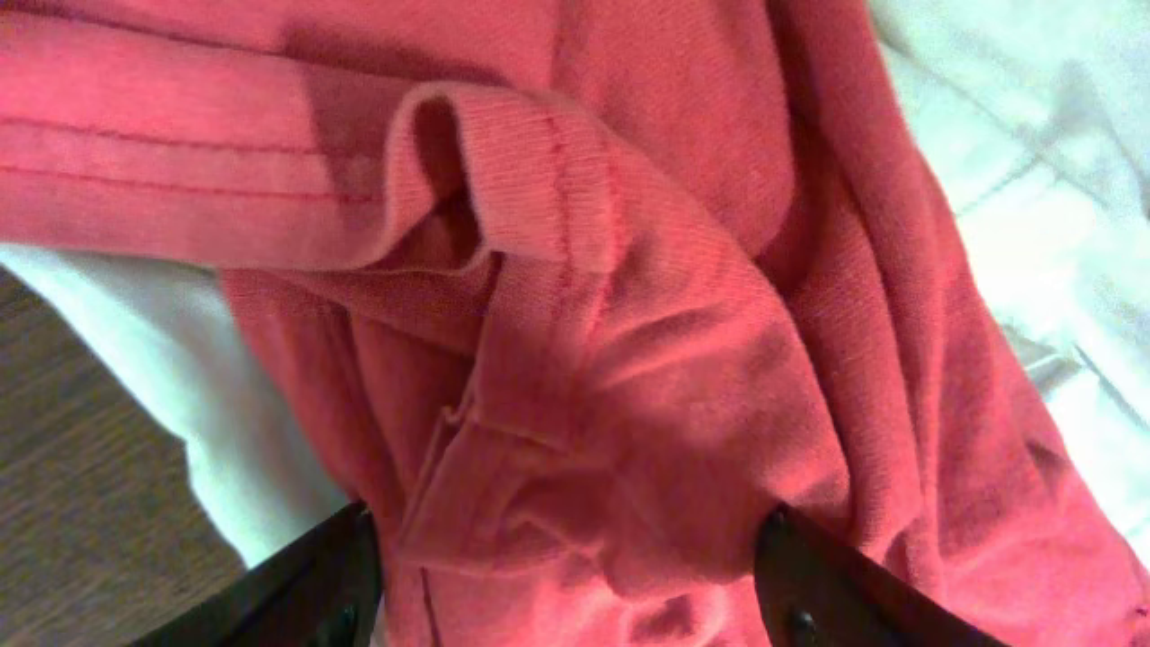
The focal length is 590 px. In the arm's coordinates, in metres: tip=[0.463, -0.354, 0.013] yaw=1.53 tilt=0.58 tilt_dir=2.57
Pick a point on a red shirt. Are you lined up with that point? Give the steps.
Red shirt: at (628, 360)
Spot straight below the gripper: (568, 535)
Offset right in the picture ≈ 0.006 m
Offset up in the picture ≈ 0.029 m
Picture right, in the arm's axes = (cos(yaw), sin(yaw)) = (cos(1.53), sin(1.53)) = (0.041, 0.999)
Picture up, in the arm's axes = (-sin(yaw), cos(yaw)) = (-0.999, 0.041)
Move = offset right · picture right + offset up · picture up = 0.006 · (0.041, 0.999) + 0.029 · (-0.999, 0.041) = (-0.029, 0.007) m
New position = tip + move = (0.463, -0.354) + (-0.029, 0.007) = (0.434, -0.347) m
Length of the move = √((-0.029)² + 0.007²) = 0.030 m
Lined up (within 0.02 m)? 0.030 ≥ 0.02, so no
